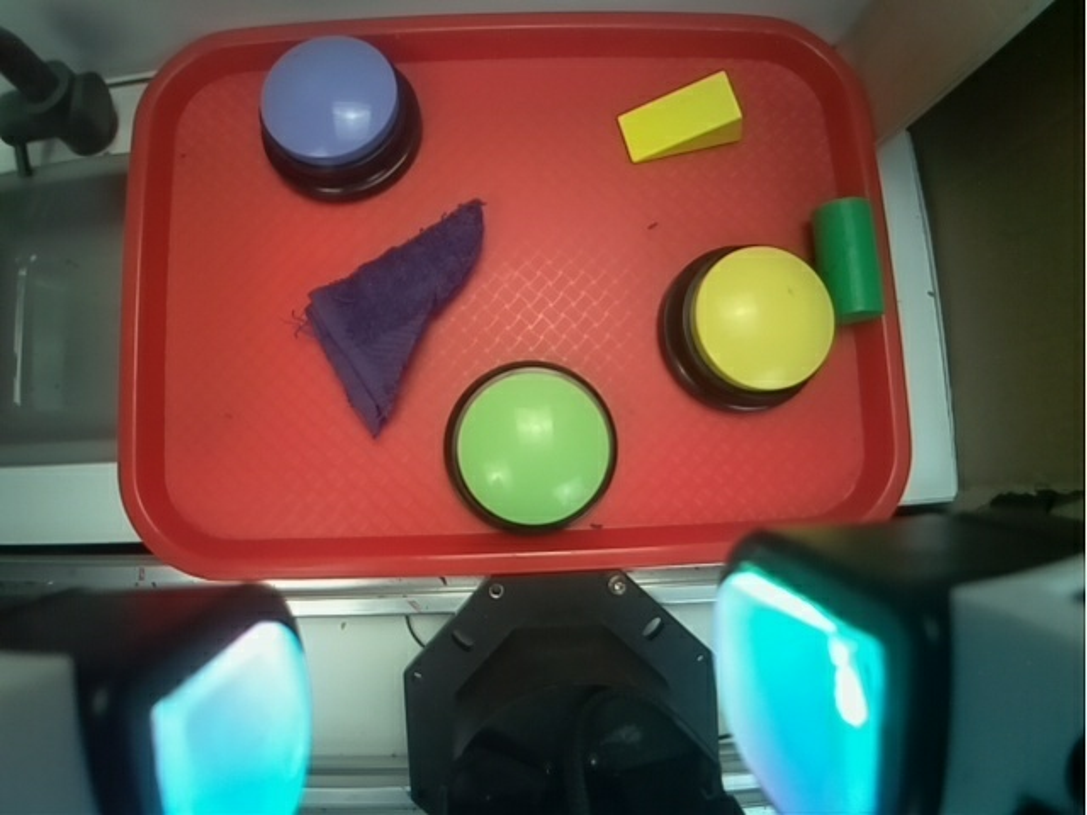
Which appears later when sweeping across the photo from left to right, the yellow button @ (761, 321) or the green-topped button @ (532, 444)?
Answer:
The yellow button.
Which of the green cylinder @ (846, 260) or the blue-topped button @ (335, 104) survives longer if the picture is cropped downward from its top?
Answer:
The green cylinder.
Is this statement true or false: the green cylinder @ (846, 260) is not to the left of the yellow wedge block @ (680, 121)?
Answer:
True.
